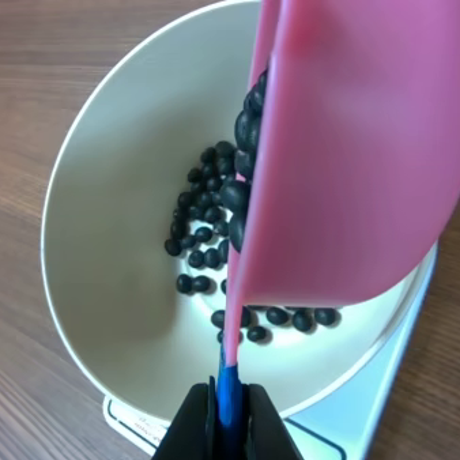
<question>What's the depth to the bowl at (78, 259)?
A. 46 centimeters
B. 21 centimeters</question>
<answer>B.</answer>
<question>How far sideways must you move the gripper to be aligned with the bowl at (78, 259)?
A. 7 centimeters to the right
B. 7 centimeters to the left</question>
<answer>B.</answer>
